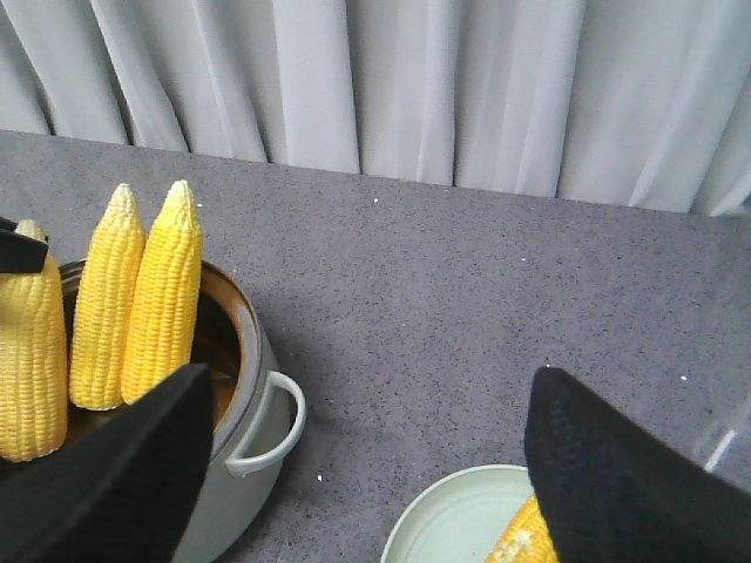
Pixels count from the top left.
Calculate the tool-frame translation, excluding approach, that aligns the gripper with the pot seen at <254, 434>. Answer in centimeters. left: 7.9 / down: 17.2
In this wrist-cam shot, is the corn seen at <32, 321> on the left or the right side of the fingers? left
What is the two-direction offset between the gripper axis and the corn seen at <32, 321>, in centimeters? left: 22.3 / down: 10.1
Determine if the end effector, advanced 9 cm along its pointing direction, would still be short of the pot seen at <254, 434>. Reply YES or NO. YES.
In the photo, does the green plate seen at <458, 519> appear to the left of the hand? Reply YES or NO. NO.
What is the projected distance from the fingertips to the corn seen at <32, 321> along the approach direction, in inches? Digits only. 9.6
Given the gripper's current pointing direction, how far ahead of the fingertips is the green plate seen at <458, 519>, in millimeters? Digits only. 239
